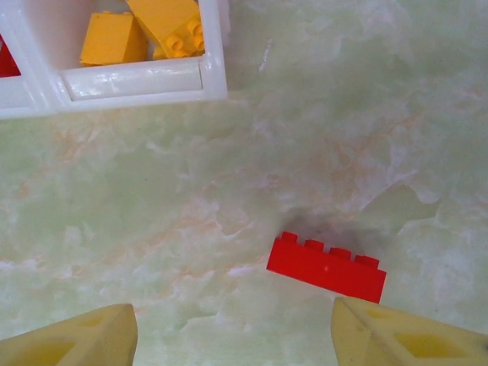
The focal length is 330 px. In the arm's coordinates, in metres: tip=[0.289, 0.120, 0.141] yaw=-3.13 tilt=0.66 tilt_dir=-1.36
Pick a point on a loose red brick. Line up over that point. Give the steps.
Loose red brick: at (326, 267)
Where the gripper would land: (262, 281)
Offset right in the image ~ 0.038 m
Offset up in the image ~ 0.009 m
Image right, in the arm's axes = (cos(yaw), sin(yaw)) = (cos(-3.13), sin(-3.13)) = (-1.000, -0.012)
Image up, in the arm's axes = (-sin(yaw), cos(yaw)) = (0.012, -1.000)
Move = offset right * image right + offset up * image up = 0.038 * (-1.000, -0.012) + 0.009 * (0.012, -1.000) = (-0.038, -0.009) m
New position = tip + move = (0.289, 0.120) + (-0.038, -0.009) = (0.251, 0.111) m
Length of the move = sqrt((-0.038)**2 + (-0.009)**2) = 0.039 m
Lined up before the move (within 0.02 m)? 0.039 >= 0.02, so no
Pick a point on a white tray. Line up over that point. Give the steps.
White tray: at (131, 79)
Where the gripper would land: (262, 281)
Offset right in the image ~ -0.075 m
Offset up in the image ~ 0.129 m
Image right, in the arm's axes = (cos(yaw), sin(yaw)) = (cos(-3.13), sin(-3.13)) = (-1.000, -0.012)
Image up, in the arm's axes = (-sin(yaw), cos(yaw)) = (0.012, -1.000)
Move = offset right * image right + offset up * image up = -0.075 * (-1.000, -0.012) + 0.129 * (0.012, -1.000) = (0.077, -0.128) m
New position = tip + move = (0.289, 0.120) + (0.077, -0.128) = (0.366, -0.008) m
Length of the move = sqrt(0.077**2 + (-0.128)**2) = 0.149 m
Lined up before the move (within 0.02 m)? 0.149 >= 0.02, so no
